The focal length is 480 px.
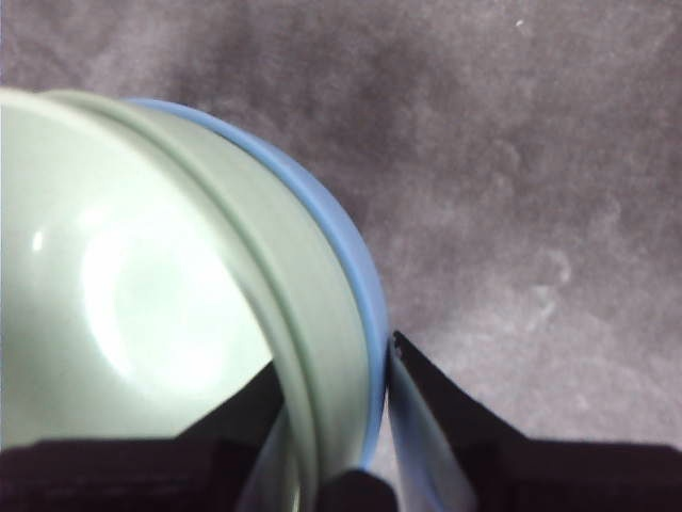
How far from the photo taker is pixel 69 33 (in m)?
0.189

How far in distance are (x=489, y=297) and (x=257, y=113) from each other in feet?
0.342

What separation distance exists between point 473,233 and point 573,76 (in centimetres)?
5.5

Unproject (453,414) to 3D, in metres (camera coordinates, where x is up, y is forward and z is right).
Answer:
(-0.029, 0.089, 0.019)

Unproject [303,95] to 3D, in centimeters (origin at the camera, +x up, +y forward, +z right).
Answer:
(5.5, 16.8, -1.6)

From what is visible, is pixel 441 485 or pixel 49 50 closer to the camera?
pixel 441 485

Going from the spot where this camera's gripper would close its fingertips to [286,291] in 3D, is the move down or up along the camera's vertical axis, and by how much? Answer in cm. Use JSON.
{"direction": "up", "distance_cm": 1.9}

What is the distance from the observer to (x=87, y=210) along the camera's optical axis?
0.144m

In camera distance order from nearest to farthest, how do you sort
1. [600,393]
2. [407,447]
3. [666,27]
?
[407,447]
[666,27]
[600,393]

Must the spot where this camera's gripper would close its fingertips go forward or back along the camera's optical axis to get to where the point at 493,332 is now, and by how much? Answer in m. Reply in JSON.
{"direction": "forward", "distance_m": 0.030}

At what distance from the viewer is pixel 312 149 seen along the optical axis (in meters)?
0.170

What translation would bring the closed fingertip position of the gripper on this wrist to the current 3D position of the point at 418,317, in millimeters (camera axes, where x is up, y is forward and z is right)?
(3, 37, 25)

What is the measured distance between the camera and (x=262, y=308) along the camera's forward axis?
0.272ft

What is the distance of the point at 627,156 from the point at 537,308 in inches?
2.11

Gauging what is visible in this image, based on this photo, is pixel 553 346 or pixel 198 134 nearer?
pixel 198 134

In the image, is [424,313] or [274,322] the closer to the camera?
[274,322]

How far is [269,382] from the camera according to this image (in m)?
0.100

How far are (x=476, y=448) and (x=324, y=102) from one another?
12.9 centimetres

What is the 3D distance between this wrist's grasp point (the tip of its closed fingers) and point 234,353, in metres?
0.043

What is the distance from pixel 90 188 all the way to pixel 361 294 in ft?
0.281

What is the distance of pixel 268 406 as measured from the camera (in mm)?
90

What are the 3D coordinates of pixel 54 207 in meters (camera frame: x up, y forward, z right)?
(0.014, 0.141, -0.086)

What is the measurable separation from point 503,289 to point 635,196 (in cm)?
4.8

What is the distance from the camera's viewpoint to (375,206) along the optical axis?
16.8cm

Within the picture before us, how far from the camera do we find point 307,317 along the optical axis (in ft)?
0.297

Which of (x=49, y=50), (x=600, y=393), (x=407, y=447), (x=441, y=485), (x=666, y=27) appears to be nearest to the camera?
(x=441, y=485)

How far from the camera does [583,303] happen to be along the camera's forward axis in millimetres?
154
